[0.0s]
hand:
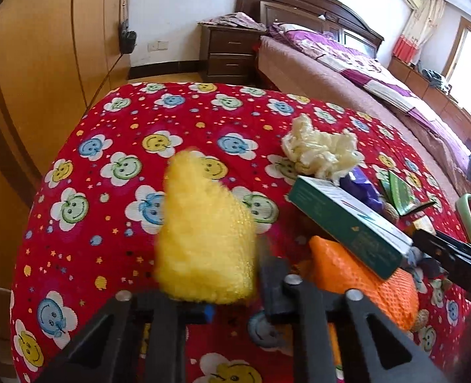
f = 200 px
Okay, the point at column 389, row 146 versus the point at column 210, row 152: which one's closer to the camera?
the point at column 210, row 152
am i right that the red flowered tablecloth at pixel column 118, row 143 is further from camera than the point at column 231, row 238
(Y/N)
Y
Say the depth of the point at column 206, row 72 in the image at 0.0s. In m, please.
1.39 metres
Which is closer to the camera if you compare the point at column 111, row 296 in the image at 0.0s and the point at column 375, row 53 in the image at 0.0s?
the point at column 111, row 296 in the image at 0.0s
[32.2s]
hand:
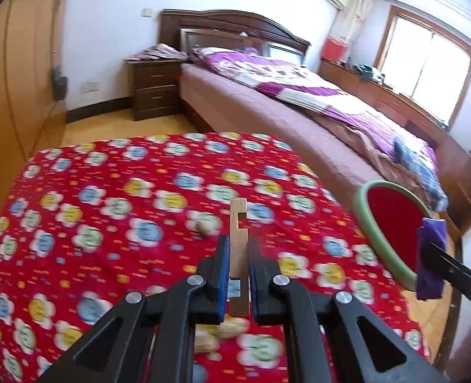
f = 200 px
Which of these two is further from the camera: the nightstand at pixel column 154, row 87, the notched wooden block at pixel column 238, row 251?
the nightstand
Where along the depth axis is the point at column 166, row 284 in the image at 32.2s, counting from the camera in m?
0.17 metres
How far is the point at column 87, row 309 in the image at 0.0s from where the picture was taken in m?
0.08 metres
